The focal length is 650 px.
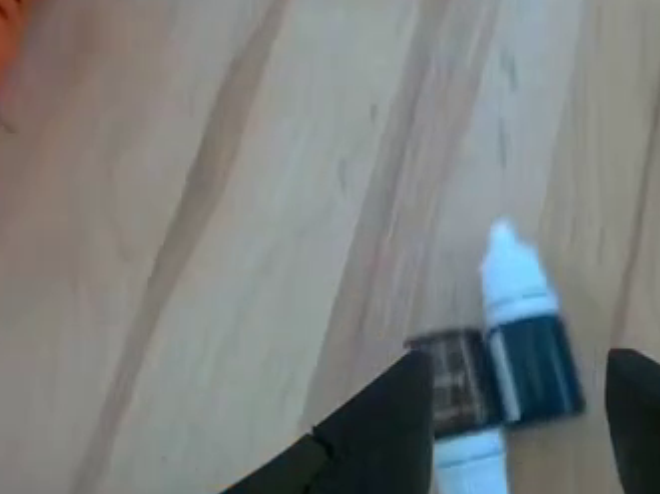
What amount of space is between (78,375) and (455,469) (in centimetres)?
9.4

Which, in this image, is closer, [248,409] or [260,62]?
[248,409]

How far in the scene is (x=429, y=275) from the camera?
16.2 centimetres

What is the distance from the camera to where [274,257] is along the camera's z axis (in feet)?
0.558

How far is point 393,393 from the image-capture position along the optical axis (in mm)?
86

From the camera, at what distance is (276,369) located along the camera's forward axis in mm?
161

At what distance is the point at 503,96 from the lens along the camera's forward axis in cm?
17.4

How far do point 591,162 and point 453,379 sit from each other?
0.237ft

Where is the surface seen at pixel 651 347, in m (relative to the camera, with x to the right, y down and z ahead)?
(0.079, 0.025, 0.147)

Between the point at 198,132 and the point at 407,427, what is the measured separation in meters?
0.126

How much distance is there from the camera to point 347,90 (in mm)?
182

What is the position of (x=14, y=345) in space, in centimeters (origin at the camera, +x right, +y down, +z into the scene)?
(-7.5, 2.4, 17.4)

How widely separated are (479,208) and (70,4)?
0.434 feet

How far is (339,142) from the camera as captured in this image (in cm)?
17.7

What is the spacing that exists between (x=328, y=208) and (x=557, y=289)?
0.063 meters

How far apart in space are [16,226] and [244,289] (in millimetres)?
62

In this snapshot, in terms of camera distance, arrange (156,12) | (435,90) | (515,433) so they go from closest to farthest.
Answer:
(515,433)
(435,90)
(156,12)

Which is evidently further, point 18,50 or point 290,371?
point 18,50

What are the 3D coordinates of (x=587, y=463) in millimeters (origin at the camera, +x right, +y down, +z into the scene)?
(60, 51, 142)

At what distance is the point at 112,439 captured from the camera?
0.533ft

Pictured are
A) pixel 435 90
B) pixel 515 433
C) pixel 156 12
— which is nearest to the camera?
pixel 515 433

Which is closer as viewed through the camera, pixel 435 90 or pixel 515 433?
pixel 515 433

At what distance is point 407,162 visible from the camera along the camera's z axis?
172 mm
